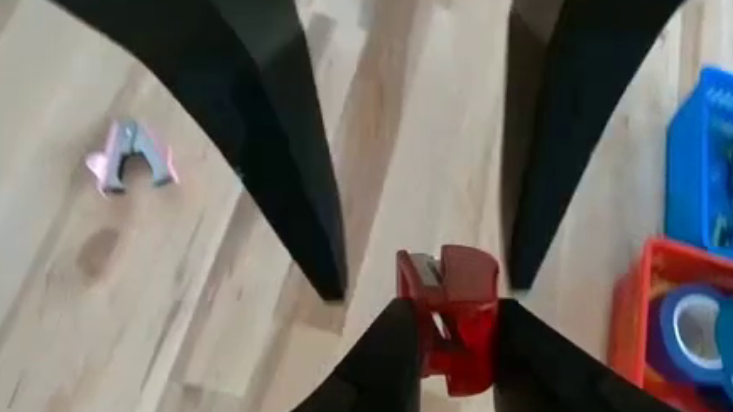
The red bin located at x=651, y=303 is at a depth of 13.2 inches.
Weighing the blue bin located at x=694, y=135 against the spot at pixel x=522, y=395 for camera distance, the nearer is the spot at pixel x=522, y=395.
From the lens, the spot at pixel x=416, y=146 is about 15.6 inches away.
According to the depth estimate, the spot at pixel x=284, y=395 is 12.5 inches from the camera.
